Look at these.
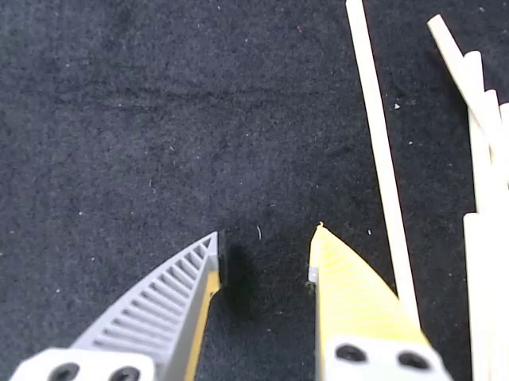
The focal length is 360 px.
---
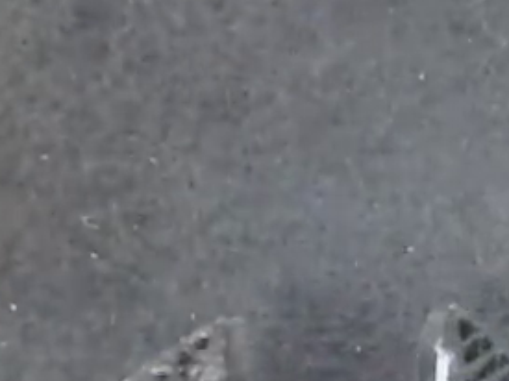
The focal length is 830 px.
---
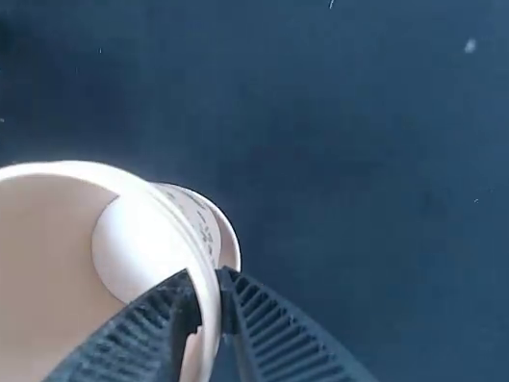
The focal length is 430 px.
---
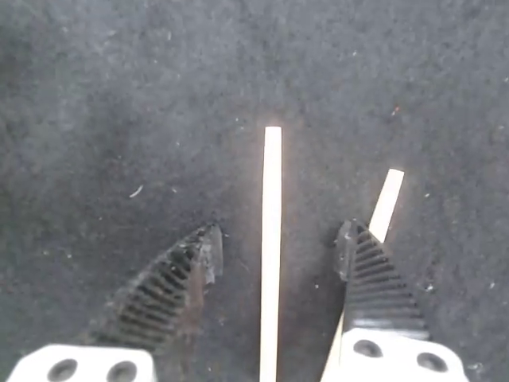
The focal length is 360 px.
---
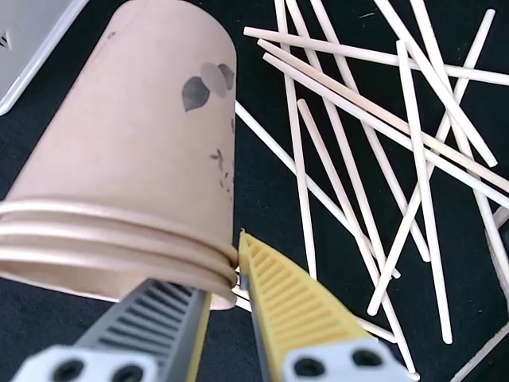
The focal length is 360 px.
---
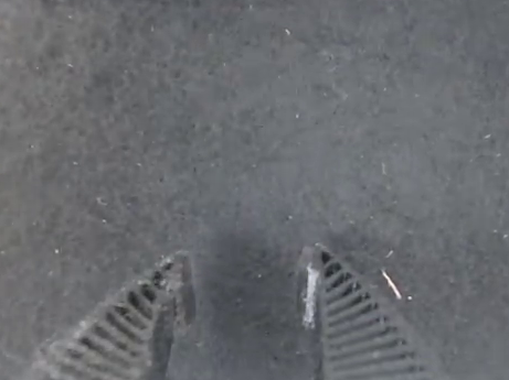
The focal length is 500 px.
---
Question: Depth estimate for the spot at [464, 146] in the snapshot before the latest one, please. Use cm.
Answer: approx. 21.4 cm

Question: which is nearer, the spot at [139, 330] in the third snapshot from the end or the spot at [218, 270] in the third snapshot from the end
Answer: the spot at [139, 330] in the third snapshot from the end

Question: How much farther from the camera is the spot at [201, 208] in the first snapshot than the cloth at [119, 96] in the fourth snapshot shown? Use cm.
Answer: 4.2 cm

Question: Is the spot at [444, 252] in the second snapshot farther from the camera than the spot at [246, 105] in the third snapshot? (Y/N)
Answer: N

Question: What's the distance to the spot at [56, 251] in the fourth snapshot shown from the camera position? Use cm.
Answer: approx. 10.8 cm

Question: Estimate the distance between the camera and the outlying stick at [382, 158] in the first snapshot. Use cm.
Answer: approx. 14.2 cm

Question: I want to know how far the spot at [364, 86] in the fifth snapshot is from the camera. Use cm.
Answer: approx. 22.2 cm

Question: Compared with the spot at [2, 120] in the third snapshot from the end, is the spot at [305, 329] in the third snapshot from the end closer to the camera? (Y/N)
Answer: N

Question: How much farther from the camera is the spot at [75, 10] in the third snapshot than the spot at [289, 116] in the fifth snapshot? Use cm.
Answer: 7.4 cm

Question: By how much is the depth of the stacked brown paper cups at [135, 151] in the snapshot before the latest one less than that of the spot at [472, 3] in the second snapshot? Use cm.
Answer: 3.2 cm

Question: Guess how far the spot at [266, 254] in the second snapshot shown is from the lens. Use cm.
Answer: approx. 13.5 cm

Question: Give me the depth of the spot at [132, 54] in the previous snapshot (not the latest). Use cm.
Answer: approx. 12.6 cm

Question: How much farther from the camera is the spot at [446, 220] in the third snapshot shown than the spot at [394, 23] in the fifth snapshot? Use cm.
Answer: 12.3 cm

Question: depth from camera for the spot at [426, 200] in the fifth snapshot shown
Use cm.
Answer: approx. 21.7 cm

